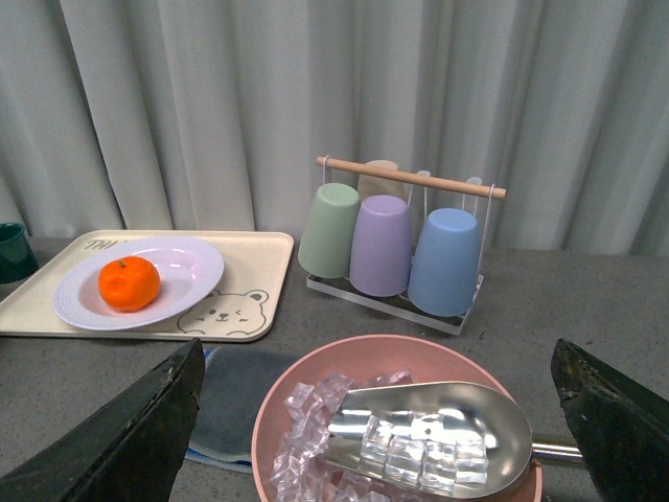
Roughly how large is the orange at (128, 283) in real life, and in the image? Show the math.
Physical span ~ 7.1 cm
Opposite edges: (120, 258), (137, 309)
Apparent span = sqrt((137 - 120)**2 + (309 - 258)**2) = 54 px
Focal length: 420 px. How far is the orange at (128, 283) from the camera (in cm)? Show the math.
Distance from the camera = focal length * physical span / apparent span = 420 * 7.1 / 54 = 55.2 cm
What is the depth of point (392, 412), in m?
0.322
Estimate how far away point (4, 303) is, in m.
0.574
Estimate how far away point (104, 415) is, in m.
0.072
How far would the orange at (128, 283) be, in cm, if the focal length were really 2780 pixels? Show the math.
Distance from the camera = focal length * physical span / apparent span = 2780 * 7.1 / 54 = 365.5 cm
